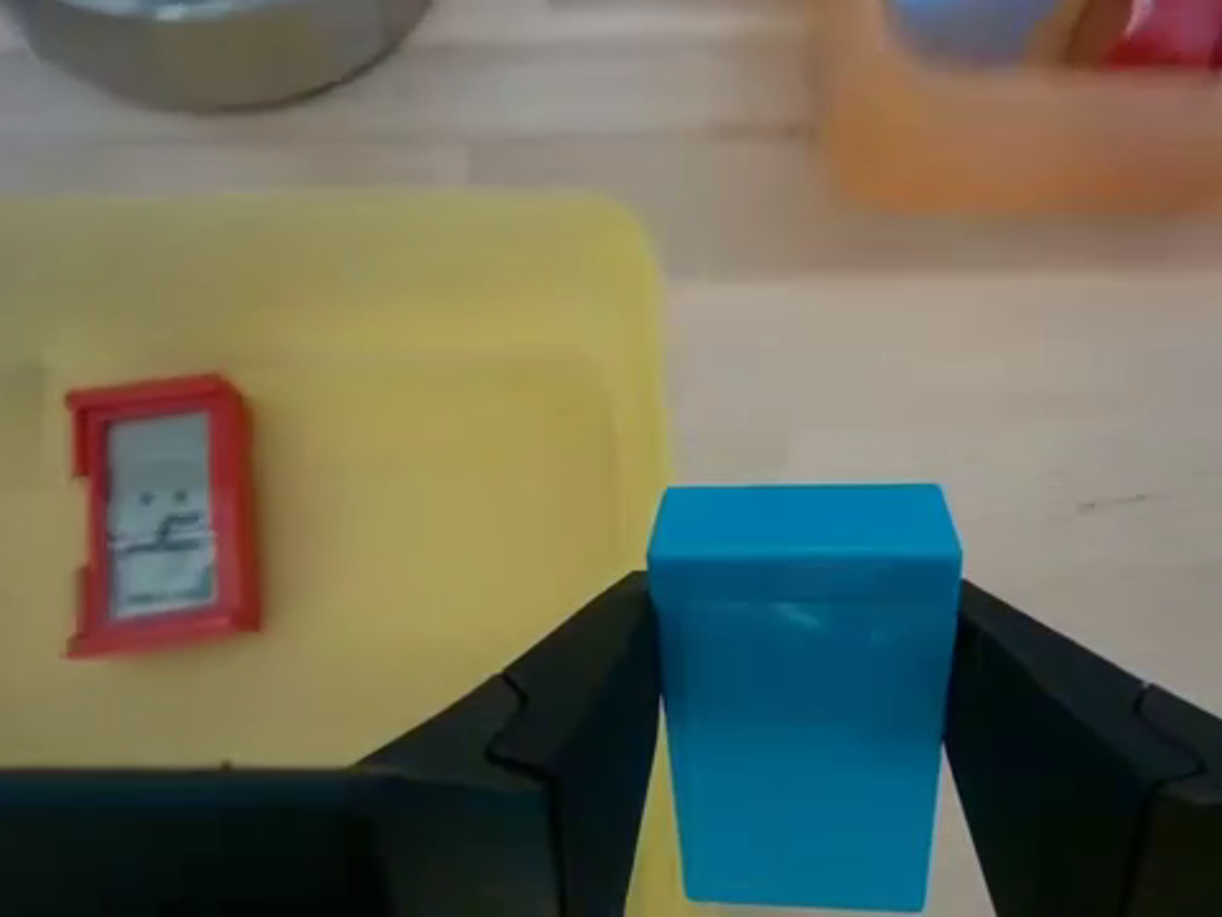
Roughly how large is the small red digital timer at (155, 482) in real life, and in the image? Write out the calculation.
Actual span ~ 6.1 cm
Edge pixels: (149, 384), (166, 645)
Apparent span = sqrt((166 - 149)**2 + (645 - 384)**2) = 262 px
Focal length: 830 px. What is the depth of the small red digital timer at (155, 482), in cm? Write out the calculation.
Depth = focal length * actual span / apparent span = 830 * 6.1 / 262 = 19.3 cm
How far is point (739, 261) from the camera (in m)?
0.24
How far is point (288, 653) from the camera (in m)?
0.20
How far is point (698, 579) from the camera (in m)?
0.09
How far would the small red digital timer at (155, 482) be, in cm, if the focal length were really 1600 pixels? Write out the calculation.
Depth = focal length * actual span / apparent span = 1600 * 6.1 / 262 = 37.3 cm
